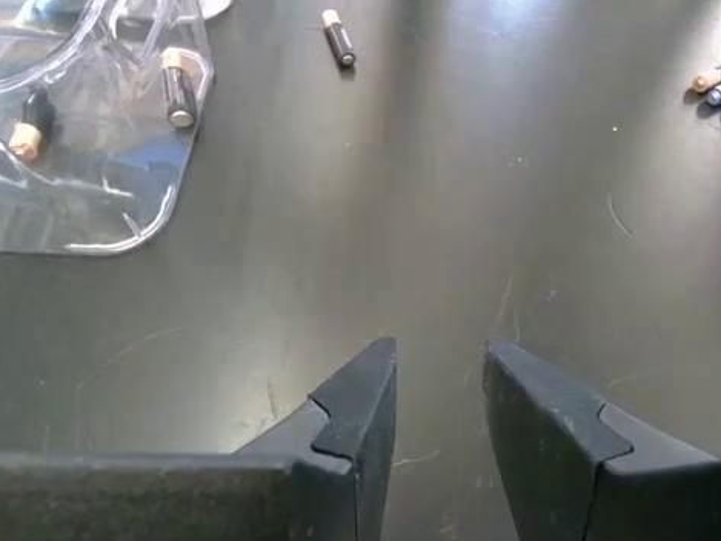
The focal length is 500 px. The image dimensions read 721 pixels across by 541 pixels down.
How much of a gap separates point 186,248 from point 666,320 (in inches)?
9.09

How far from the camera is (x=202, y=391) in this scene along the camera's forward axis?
0.212 metres

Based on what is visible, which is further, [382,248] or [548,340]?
[382,248]

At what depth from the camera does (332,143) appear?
0.276 meters

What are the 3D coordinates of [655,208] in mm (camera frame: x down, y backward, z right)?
(-33, -254, 157)

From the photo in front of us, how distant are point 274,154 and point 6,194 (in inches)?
5.25

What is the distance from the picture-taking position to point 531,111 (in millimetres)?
287

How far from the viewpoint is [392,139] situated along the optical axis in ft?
0.912

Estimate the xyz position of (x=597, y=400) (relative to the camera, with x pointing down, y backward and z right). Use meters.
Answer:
(0.019, -0.071, 0.035)

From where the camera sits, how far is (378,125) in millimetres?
282

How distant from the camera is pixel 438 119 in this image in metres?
0.285

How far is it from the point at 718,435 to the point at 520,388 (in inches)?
7.17

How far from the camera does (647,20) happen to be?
328mm

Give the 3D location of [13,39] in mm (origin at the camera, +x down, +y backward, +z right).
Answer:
(-141, -317, -210)

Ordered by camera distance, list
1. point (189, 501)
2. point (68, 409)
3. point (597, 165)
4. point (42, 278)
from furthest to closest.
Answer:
point (597, 165), point (42, 278), point (68, 409), point (189, 501)

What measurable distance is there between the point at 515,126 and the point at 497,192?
5.0 cm

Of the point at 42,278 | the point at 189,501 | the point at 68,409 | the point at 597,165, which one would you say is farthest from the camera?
the point at 597,165

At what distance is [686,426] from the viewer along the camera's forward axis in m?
0.201

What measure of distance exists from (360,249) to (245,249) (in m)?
0.056

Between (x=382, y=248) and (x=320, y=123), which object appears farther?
(x=320, y=123)

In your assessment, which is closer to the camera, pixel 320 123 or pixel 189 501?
pixel 189 501

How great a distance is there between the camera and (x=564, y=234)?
247mm

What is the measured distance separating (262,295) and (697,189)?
0.781ft
